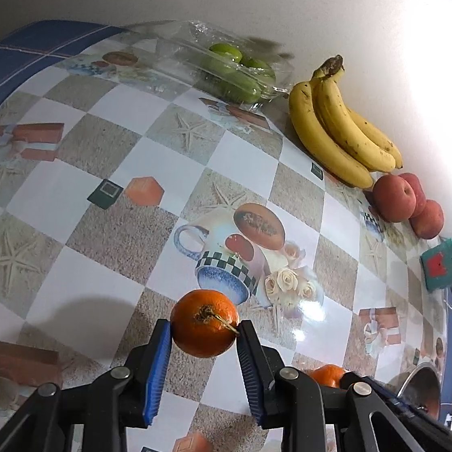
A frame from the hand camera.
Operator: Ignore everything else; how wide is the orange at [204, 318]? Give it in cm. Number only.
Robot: 3.3
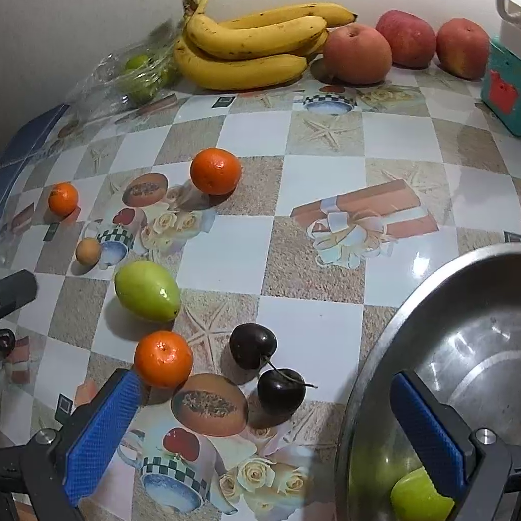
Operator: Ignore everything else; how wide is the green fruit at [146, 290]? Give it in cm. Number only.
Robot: 3.6
